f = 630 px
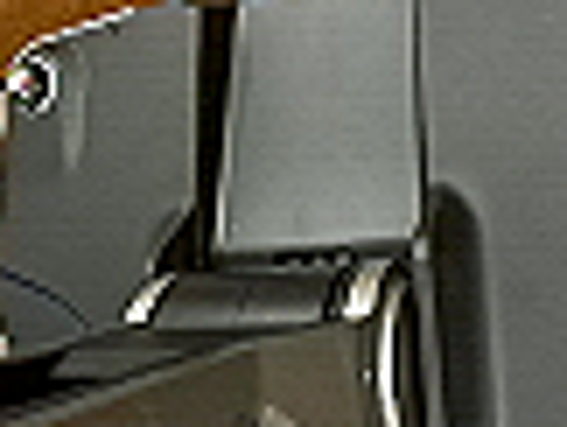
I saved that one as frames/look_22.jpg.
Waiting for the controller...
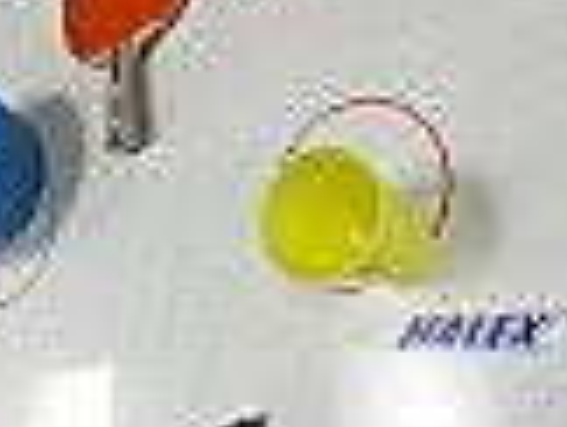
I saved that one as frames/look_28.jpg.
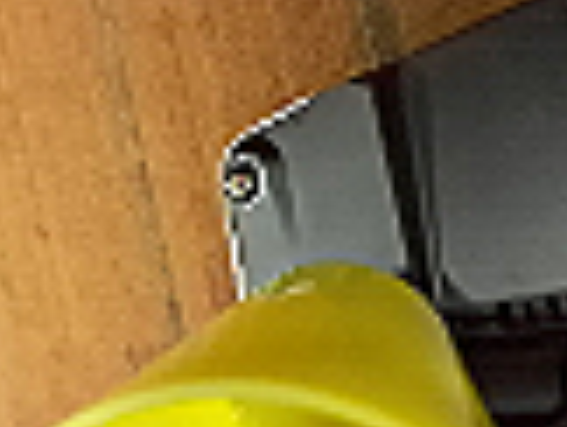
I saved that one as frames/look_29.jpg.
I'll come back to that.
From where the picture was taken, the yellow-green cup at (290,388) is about 10.6 cm away.
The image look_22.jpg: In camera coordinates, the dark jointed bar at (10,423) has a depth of 16.4 cm.
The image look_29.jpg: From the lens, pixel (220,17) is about 104.8 cm away.
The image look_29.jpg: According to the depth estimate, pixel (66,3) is 135.8 cm from the camera.
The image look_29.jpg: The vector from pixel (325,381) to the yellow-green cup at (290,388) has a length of 0.6 cm.
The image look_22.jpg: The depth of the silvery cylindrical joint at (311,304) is 34.8 cm.
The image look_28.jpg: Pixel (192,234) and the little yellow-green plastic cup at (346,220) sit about 13.2 cm from each other.
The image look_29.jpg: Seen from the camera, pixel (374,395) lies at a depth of 10.5 cm.
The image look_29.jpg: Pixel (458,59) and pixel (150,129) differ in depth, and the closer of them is pixel (458,59).
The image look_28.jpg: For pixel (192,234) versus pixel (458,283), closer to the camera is pixel (458,283).
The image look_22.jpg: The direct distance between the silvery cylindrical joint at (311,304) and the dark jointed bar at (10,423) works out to 20.0 cm.
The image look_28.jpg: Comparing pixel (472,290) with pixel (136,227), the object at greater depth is pixel (136,227).
